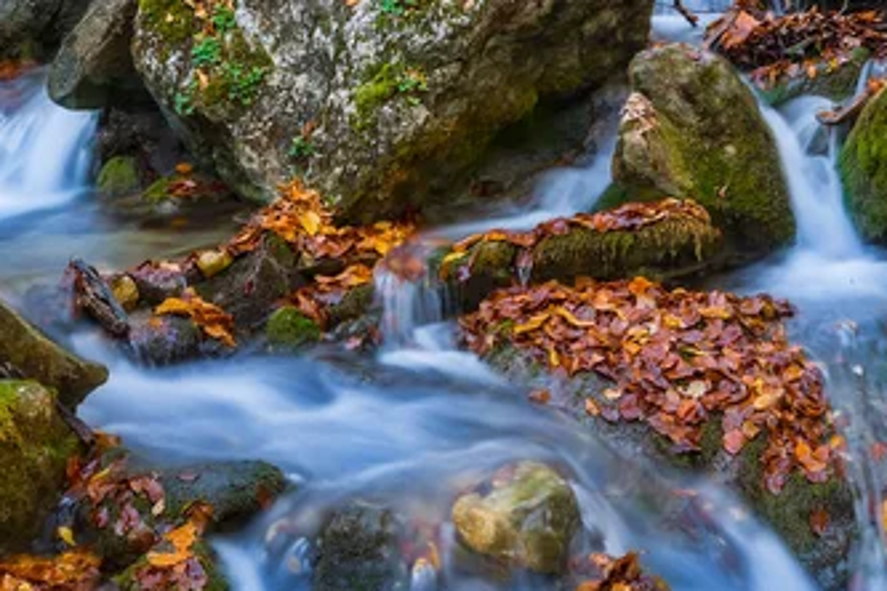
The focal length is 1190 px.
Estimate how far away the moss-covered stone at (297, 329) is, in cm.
717.6
